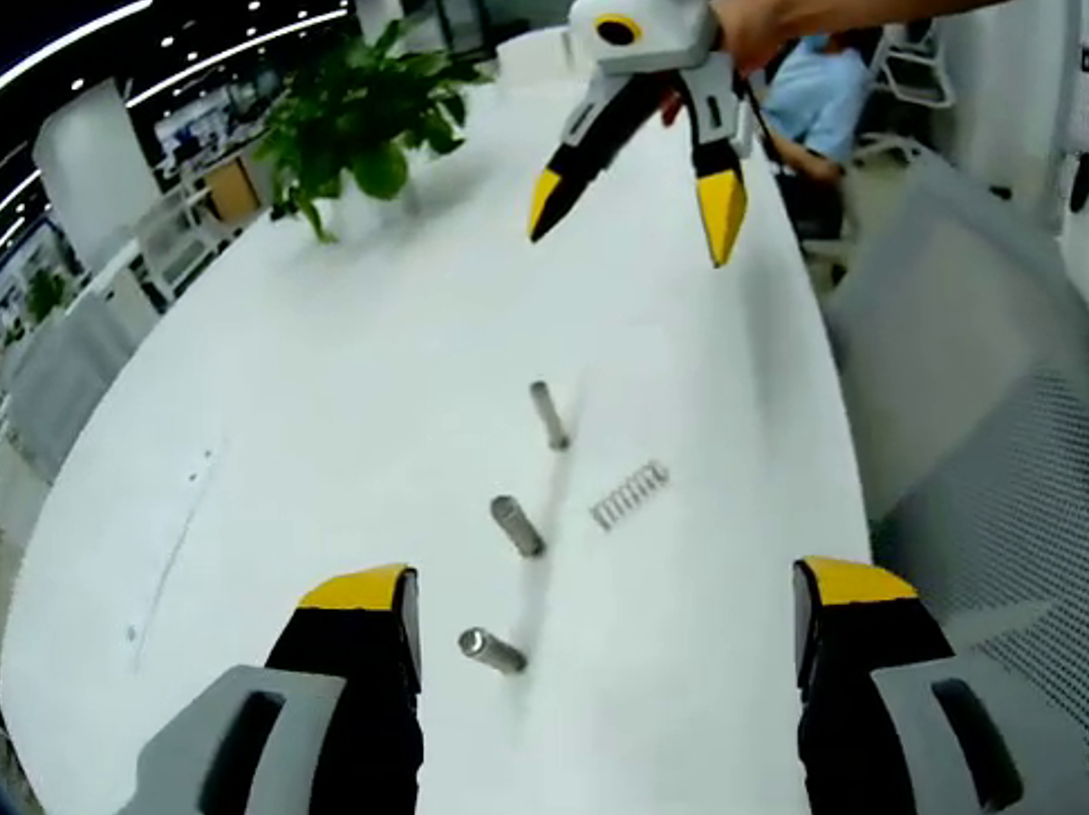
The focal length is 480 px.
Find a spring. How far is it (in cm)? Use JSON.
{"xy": [653, 475], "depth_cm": 29.6}
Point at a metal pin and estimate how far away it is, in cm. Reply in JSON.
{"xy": [482, 648], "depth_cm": 18.1}
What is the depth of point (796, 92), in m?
0.941
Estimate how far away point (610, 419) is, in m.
0.337
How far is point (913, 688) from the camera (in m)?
0.049
